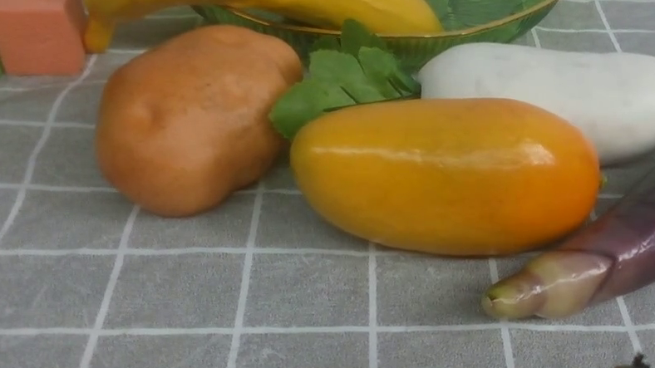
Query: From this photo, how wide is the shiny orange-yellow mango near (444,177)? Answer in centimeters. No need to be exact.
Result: It measures about 6 centimeters.
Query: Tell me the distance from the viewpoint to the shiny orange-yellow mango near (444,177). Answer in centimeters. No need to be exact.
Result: About 27 centimeters from the camera.
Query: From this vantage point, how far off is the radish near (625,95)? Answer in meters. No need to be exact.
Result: Close to 0.32 meters.
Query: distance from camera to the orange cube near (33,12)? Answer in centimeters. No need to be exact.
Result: It's 36 centimeters away.
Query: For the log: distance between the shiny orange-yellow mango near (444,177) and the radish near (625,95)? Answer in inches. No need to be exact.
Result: Best guess: 4 inches.
